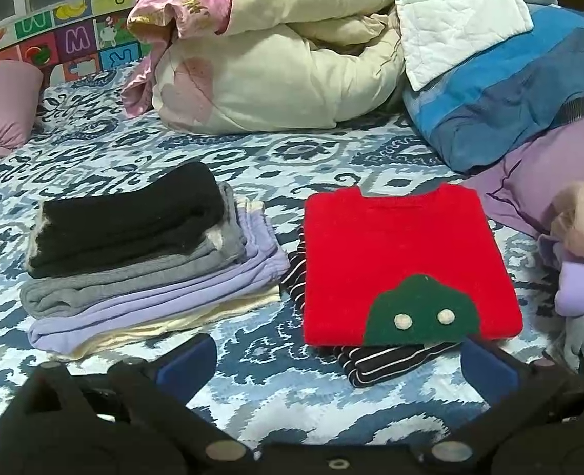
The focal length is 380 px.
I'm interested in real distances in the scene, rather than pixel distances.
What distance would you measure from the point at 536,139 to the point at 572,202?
1.144ft

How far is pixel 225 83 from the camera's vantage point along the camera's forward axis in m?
0.68

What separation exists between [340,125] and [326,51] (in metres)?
0.19

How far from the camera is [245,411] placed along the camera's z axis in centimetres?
30.4

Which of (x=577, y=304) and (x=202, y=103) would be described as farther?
(x=202, y=103)

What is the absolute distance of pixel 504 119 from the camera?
559 mm

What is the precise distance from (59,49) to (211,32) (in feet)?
3.64

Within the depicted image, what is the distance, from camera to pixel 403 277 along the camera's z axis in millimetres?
325

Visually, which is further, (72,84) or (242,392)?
(72,84)

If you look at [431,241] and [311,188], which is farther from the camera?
[311,188]

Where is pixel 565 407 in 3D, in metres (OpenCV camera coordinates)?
(0.060, 0.038, 0.063)

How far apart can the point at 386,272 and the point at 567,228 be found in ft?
0.55

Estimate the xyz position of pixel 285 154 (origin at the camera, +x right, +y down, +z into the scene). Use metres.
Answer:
(-0.013, -0.154, 0.700)

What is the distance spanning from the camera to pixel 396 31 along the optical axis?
2.222 ft

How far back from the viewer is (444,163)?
25.12 inches

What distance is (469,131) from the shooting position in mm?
598

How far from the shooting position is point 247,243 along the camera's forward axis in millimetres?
378
